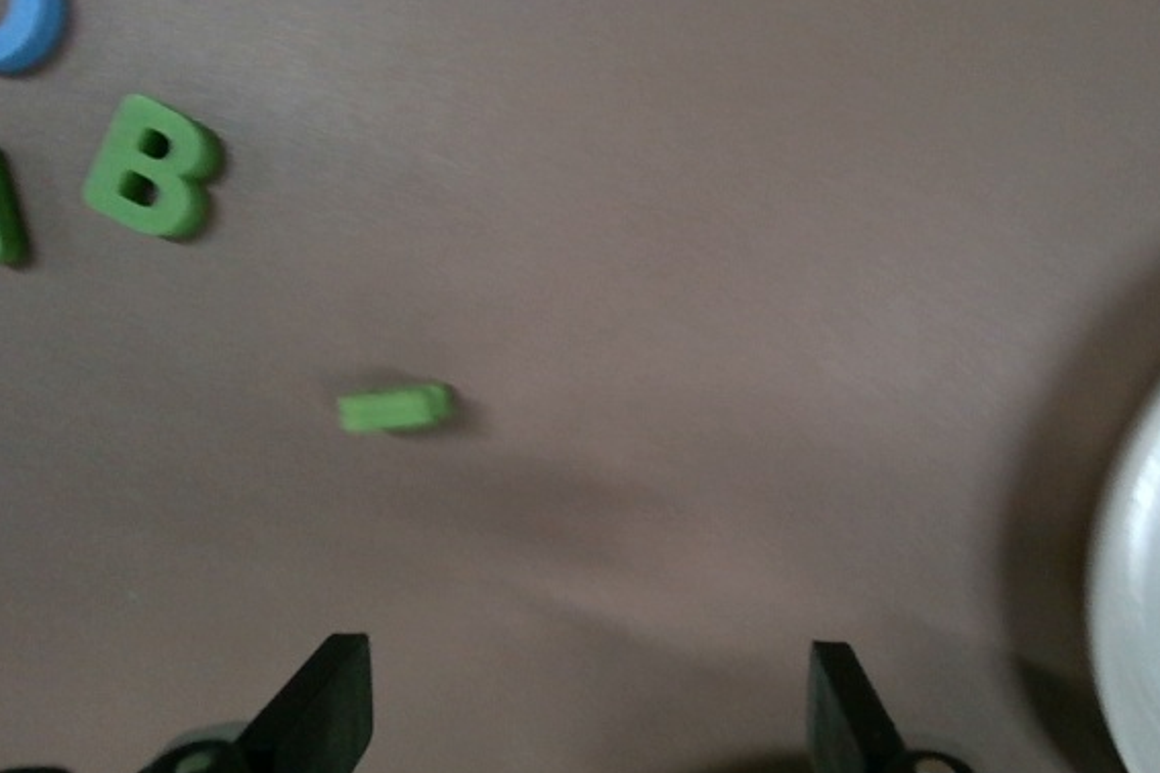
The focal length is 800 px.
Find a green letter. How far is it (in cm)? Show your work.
Pixel: (154, 164)
Edge pixels: (133, 228), (182, 116)
Apparent size = sqrt((182 - 133)^2 + (228 - 116)^2) = 122 px
Actual size: about 3.1 cm
Distance from the camera = focal length * actual size / apparent size = 800 * 3.1 / 122 = 20.3 cm
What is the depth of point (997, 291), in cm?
21.8
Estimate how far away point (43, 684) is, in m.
0.222
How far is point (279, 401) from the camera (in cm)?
21.4
